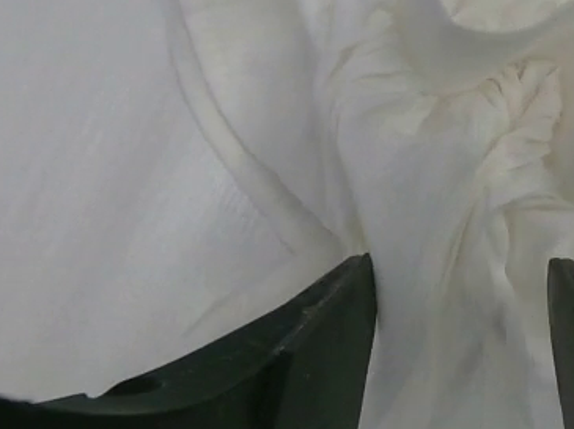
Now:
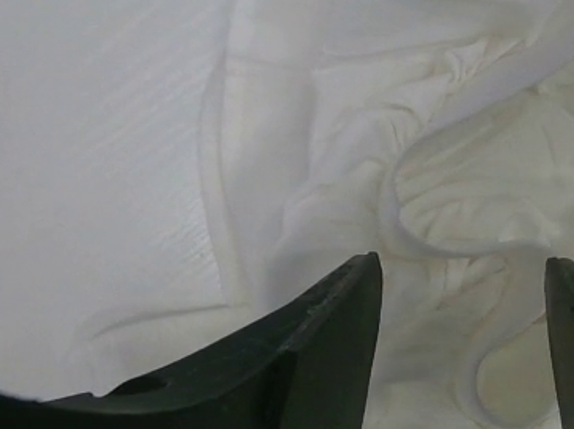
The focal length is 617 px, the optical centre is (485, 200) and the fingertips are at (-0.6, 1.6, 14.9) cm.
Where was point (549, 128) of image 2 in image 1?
out of view
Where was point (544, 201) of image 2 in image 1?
out of view
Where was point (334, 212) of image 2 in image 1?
[370, 67]
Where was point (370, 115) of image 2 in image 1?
out of view
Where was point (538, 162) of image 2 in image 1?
out of view
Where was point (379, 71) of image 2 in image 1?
out of view
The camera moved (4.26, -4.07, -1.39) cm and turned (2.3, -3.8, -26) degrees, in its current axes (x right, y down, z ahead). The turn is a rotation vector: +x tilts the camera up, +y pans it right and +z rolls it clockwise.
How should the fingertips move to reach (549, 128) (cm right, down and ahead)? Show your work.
Same point in image 1: out of view, so can't triangulate
Depth ≈ 22.9 cm
Right of the camera = (x - centre x) × depth / focal length = (549 - 485) × 22.9 / 617 = 2.4 cm
Down from the camera = (y - centre y) × depth / focal length = (128 - 200) × 22.9 / 617 = -2.7 cm
From the fingertips = (right, down, depth) - fingertips = (2.4, -2.7, 22.9) - (-0.6, 1.6, 14.9) = (3.0, -4.3, 8.0) cm
Between the fingers? no
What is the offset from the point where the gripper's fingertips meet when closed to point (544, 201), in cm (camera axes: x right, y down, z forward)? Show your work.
Same point in image 1: out of view, so can't triangulate
Depth ≈ 22.1 cm
Right of the camera = (x - centre x) × depth / focal length = (544 - 485) × 22.1 / 617 = 2.1 cm
Down from the camera = (y - centre y) × depth / focal length = (201 - 200) × 22.1 / 617 = 0.0 cm
From the fingertips = (right, down, depth) - fingertips = (2.1, 0.0, 22.1) - (-0.6, 1.6, 14.9) = (2.7, -1.6, 7.2) cm
Between the fingers? no
